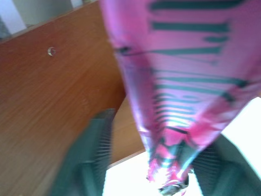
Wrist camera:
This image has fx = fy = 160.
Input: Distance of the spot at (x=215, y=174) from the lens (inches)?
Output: Maybe 2.6 inches.
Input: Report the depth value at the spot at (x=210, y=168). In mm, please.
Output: About 66 millimeters.
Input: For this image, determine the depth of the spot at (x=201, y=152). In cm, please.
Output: The spot at (x=201, y=152) sits about 6.9 centimeters away.
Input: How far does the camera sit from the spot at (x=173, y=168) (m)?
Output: The spot at (x=173, y=168) sits about 0.076 meters away.
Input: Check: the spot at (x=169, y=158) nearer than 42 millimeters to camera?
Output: No
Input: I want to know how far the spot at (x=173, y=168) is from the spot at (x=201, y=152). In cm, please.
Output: It's about 1.5 centimeters.
